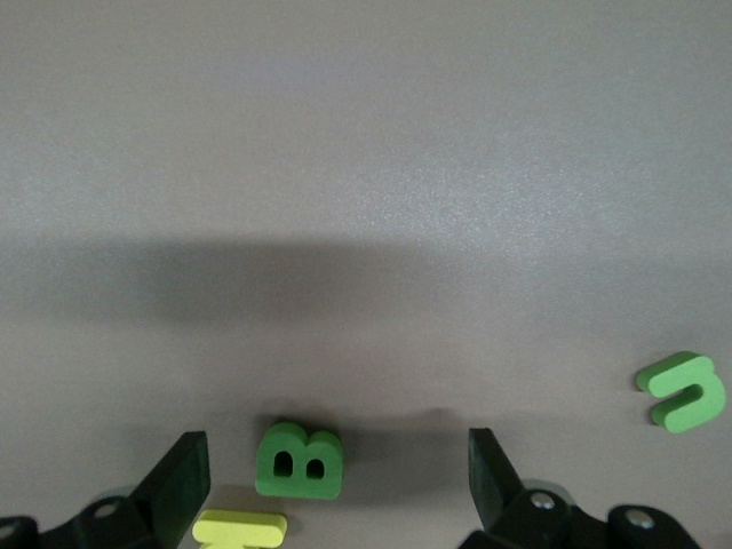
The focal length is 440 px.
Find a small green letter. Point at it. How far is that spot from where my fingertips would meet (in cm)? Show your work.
Where the fingertips would meet: at (339, 437), depth ≈ 16.4 cm
Small green letter: at (687, 372), depth ≈ 15.5 cm
Ahead = object depth − fingertip depth = 15.5 − 16.4 = -0.9 cm
Right of the fingertips ≈ 12.4 cm
Down from the fingertips ≈ -2.6 cm
Total distance = √(ahead² + right² + down²) = √((-0.9)² + 12.4² + (-2.6)²) = 12.7 cm
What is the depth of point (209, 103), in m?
0.15
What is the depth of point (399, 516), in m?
0.17
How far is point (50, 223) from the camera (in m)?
0.16
